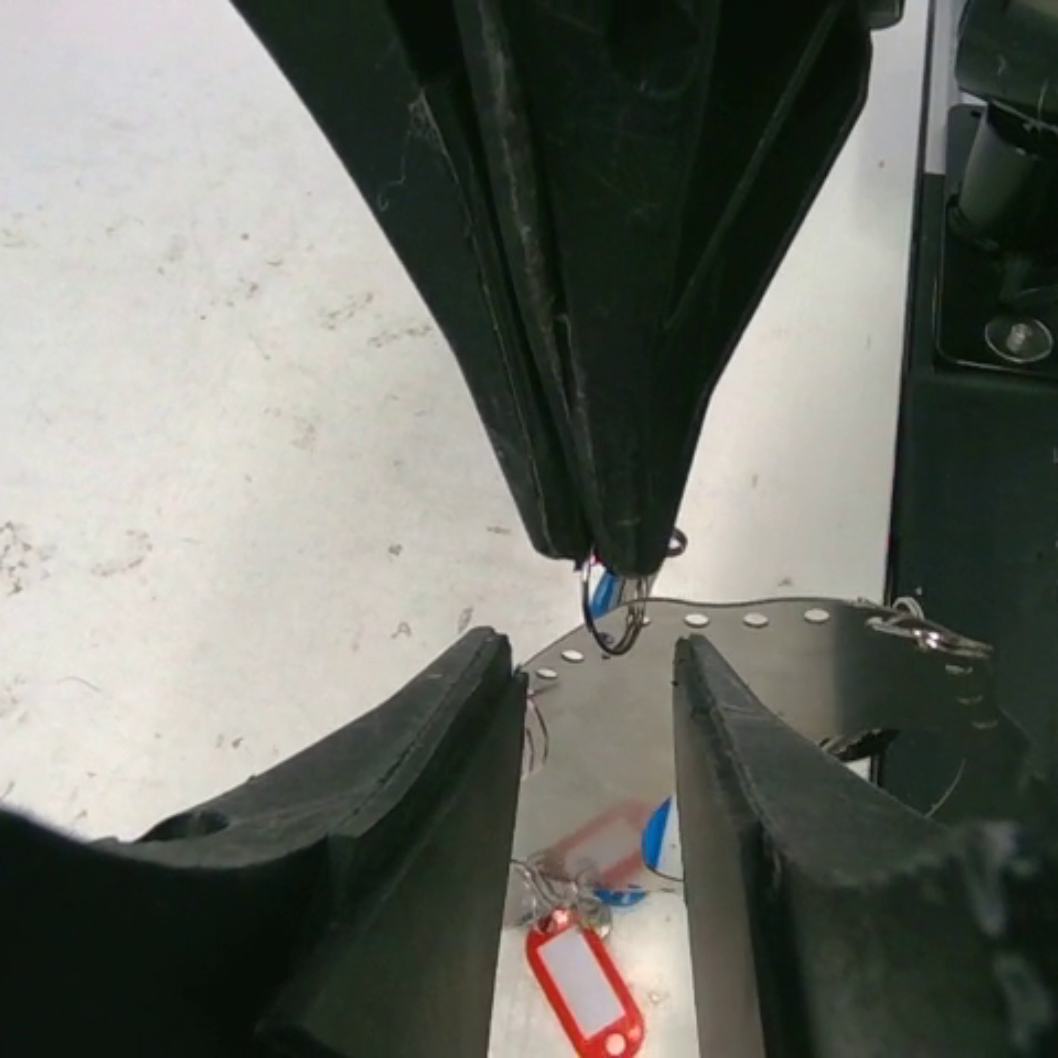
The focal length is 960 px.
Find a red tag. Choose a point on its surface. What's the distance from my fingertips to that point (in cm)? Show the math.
Where the fingertips would meet: at (590, 649), depth ~ 14.9 cm
Red tag: at (571, 968), depth ~ 29.9 cm
Ahead = object depth - fingertip depth = 29.9 - 14.9 = 15.0 cm
Right of the fingertips ~ -1.1 cm
Down from the fingertips ~ 11.8 cm
Total distance = sqrt(ahead**2 + right**2 + down**2) = sqrt(15.0**2 + (-1.1)**2 + 11.8**2) = 19.1 cm
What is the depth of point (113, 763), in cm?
33.9
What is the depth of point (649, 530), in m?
0.129
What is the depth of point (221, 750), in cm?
34.1
